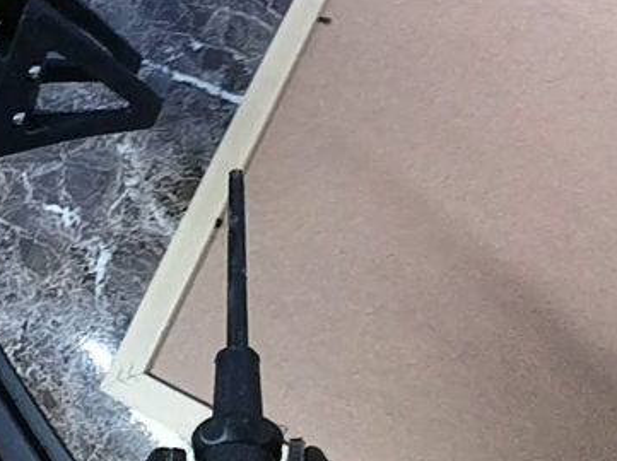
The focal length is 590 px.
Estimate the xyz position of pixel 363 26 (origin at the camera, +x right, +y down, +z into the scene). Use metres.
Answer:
(0.032, -0.112, 0.311)

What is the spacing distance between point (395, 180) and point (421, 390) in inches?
3.88

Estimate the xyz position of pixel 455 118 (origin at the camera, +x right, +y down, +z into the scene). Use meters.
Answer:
(0.073, -0.054, 0.281)

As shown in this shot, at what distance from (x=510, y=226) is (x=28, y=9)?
0.222 meters

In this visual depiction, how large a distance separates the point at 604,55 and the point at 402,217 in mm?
142

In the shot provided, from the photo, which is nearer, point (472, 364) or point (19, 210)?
point (472, 364)

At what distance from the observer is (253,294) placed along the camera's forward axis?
272 mm

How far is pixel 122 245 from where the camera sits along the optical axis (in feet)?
1.040

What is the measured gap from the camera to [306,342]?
0.849 ft

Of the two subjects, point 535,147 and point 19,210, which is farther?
point 19,210

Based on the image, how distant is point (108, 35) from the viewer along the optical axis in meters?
0.277

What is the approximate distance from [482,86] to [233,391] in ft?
0.760

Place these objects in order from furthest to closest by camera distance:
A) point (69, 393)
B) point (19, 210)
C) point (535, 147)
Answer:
point (19, 210)
point (69, 393)
point (535, 147)

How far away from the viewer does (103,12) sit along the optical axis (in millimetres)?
388

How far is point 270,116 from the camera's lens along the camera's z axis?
11.90 inches

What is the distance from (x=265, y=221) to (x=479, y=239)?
10.2cm

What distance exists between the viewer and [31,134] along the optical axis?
8.53 inches

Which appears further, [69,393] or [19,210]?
[19,210]

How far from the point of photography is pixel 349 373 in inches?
9.87

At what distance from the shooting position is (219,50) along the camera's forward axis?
1.150 feet

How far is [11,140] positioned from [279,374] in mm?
152

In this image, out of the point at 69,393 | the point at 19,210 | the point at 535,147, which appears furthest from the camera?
the point at 19,210

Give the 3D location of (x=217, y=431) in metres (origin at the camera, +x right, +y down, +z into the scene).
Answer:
(-0.014, 0.033, 0.093)
